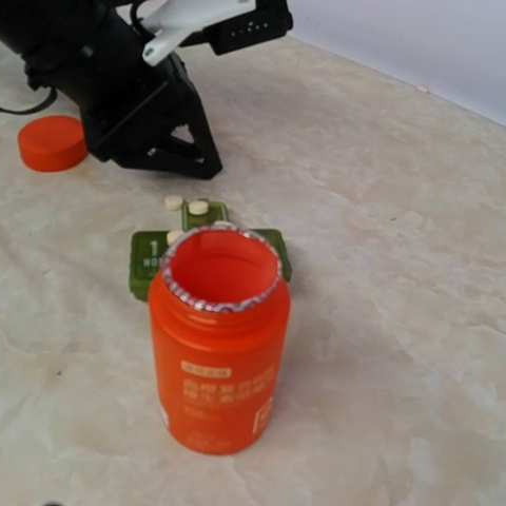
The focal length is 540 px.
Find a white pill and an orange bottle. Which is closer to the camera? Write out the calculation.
White pill: pixel (172, 200), depth ≈ 35.7 cm
Orange bottle: pixel (219, 278), depth ≈ 20.3 cm
Depths: 20.3 < 35.7
Answer: orange bottle
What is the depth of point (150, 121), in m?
0.298
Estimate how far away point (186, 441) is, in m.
0.234
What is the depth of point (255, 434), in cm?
24.0
